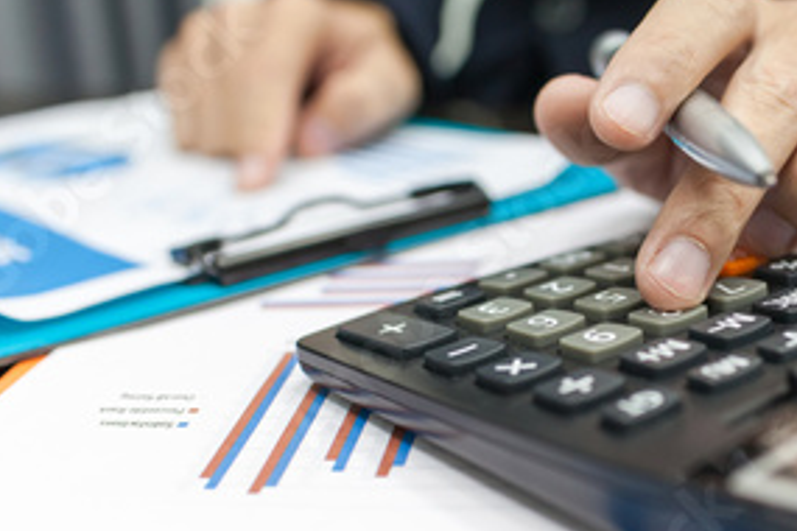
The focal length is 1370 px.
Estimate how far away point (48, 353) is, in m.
0.342
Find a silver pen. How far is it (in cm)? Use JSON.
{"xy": [703, 127], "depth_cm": 31.8}
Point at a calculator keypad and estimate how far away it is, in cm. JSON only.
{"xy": [641, 347], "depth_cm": 27.9}
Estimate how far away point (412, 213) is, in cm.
41.8
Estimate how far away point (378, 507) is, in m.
0.260
